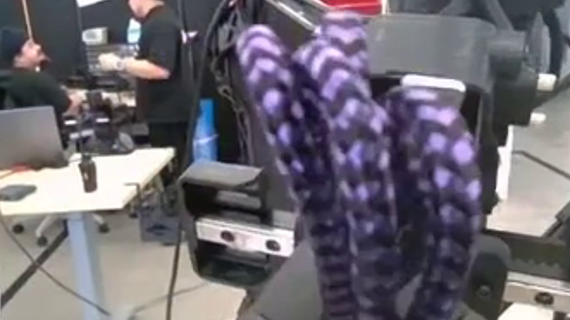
Prompt: Let me know the depth of the spot at pixel column 400, row 181. I need it in cm. Answer in JSON.
Response: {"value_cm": 6.0}

Prompt: From where this photo was taken, how far away is the spot at pixel column 448, row 243, in cm? Answer in JSON.
Response: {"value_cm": 5.8}

Prompt: Work out whether the spot at pixel column 59, row 21 or the spot at pixel column 55, row 112 is the more distant one. Answer in JSON.
Response: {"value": "spot at pixel column 59, row 21"}

Prompt: In three-dimensional space, how far apart are the spot at pixel column 405, row 49 and the spot at pixel column 207, row 207, in cm? Answer in JSON.
Response: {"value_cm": 10.2}

Prompt: What's the length of the vector from the spot at pixel column 59, row 21 to the spot at pixel column 448, row 243, in cm? Answer in JSON.
Response: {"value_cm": 510.8}

Prompt: What's the depth of the spot at pixel column 24, row 19 in this frame, in cm? Answer in JSON.
Response: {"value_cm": 463.3}

Prompt: The spot at pixel column 207, row 207 or the spot at pixel column 405, row 49, farther from camera? Answer in JSON.
Response: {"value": "spot at pixel column 207, row 207"}

